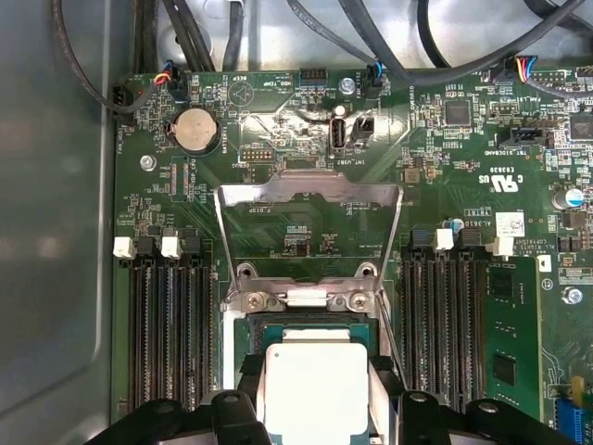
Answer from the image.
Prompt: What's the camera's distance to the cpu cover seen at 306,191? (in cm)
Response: 17.1 cm.

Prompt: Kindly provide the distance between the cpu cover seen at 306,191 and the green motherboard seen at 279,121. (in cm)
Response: 3.5 cm.

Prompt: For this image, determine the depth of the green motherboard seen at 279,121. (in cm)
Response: 17.4 cm.

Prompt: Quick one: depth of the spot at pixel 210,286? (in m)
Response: 0.168 m.

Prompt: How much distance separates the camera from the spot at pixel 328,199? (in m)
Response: 0.171 m.

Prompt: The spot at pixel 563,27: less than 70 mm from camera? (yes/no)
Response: No.

